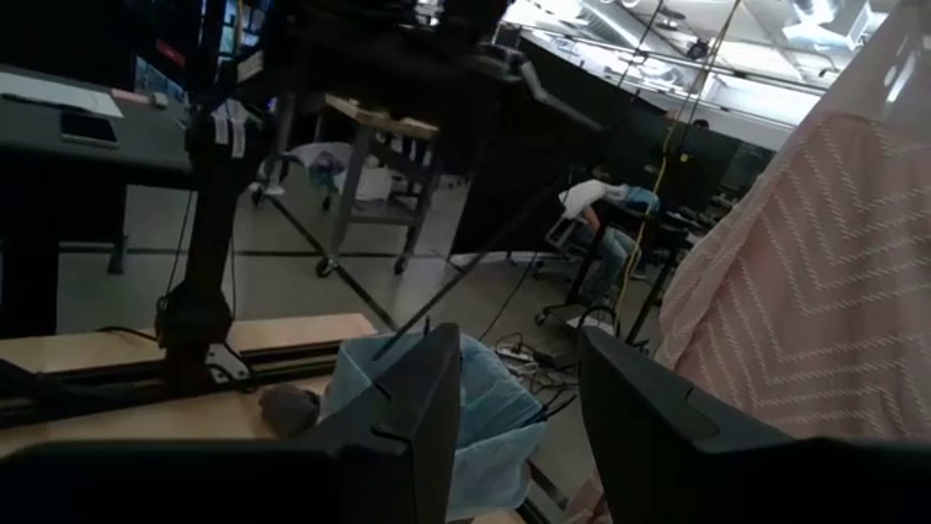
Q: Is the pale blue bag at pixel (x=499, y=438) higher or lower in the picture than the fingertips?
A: Lower
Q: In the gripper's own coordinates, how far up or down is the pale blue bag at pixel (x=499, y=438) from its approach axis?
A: 11.0 in down
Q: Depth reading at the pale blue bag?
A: Roughly 18.9 in
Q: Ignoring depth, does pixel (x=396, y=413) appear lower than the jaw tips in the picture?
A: Yes
